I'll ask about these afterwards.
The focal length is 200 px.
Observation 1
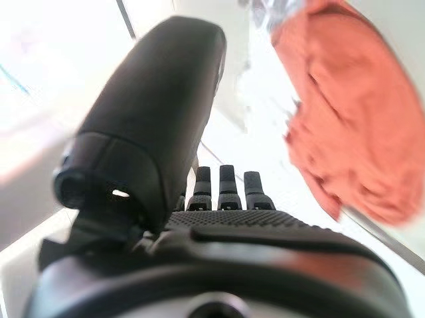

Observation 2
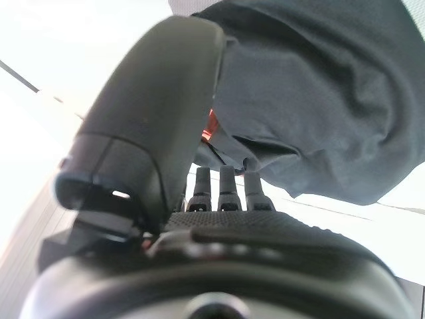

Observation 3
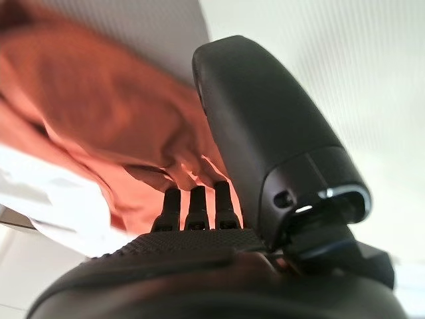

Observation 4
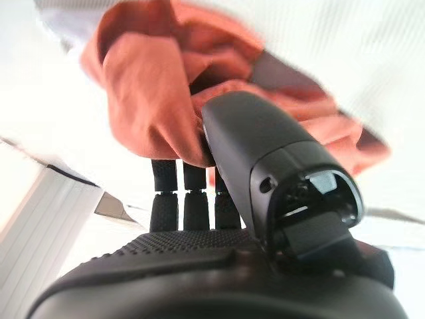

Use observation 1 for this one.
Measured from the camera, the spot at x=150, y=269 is 5 centimeters away.
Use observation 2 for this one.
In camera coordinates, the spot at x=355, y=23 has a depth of 20 centimeters.
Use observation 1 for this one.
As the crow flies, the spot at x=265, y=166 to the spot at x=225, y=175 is 39 centimeters.
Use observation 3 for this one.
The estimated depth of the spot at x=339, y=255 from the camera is 4 centimeters.
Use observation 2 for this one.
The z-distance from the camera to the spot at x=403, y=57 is 20 centimeters.
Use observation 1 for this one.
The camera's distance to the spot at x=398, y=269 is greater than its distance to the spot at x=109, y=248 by 30 centimeters.
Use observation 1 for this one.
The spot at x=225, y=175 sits 15 centimeters from the camera.
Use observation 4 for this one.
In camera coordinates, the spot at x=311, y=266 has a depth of 5 centimeters.
